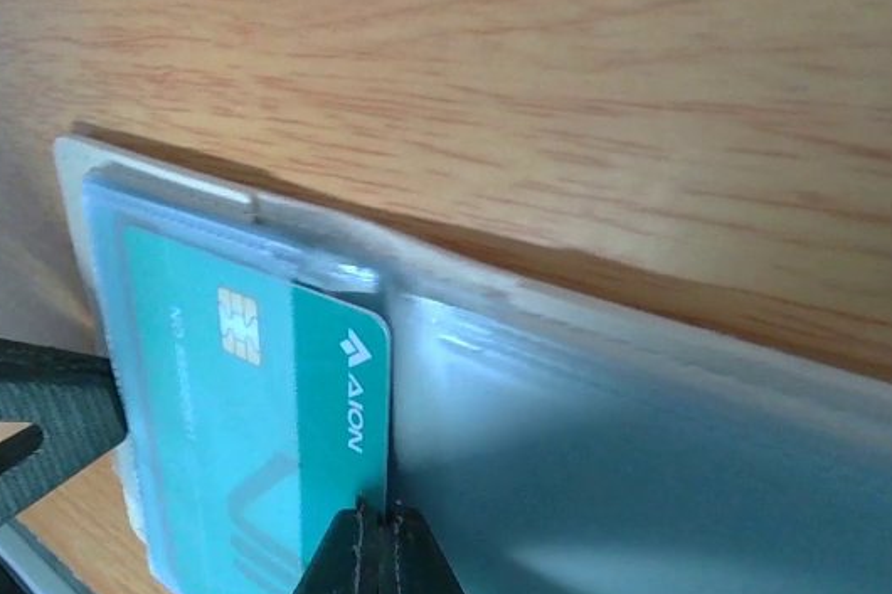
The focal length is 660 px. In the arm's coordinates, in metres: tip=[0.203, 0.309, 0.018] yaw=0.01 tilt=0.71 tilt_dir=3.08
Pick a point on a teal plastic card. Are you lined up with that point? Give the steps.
Teal plastic card: pixel (253, 374)
Where the gripper would land if lowered vertically: (380, 542)
Gap right in the image ~ -0.026 m
Gap up in the image ~ 0.019 m
Image right, in the arm's axes = (cos(yaw), sin(yaw)) = (cos(0.01), sin(0.01)) = (1.000, 0.010)
Image up, in the arm's axes = (-sin(yaw), cos(yaw)) = (-0.010, 1.000)
Move = gap right * image right + gap up * image up = -0.026 * (1.000, 0.010) + 0.019 * (-0.010, 1.000) = (-0.026, 0.019) m
Goal = tip + move = (0.203, 0.309) + (-0.026, 0.019) = (0.177, 0.328) m
Length of the move = sqrt((-0.026)**2 + 0.019**2) = 0.032 m
Lined up (within 0.02 m)? 0.032 >= 0.02, so no
